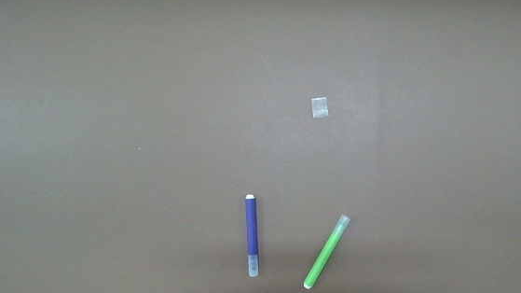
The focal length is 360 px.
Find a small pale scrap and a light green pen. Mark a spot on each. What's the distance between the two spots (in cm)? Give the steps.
Small pale scrap: at (320, 103), depth ≈ 56.6 cm
Light green pen: at (334, 238), depth ≈ 56.9 cm
Offset across the image ≈ 21.3 cm
Depth offset = 56.9 - 56.6 = 0.3 cm
Straight-line distance = √(offset across the image² + depth offset²) = √(21.3² + 0.3²) = 21.3 cm
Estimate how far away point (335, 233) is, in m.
0.57
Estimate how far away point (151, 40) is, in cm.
57.7
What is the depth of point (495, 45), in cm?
54.2
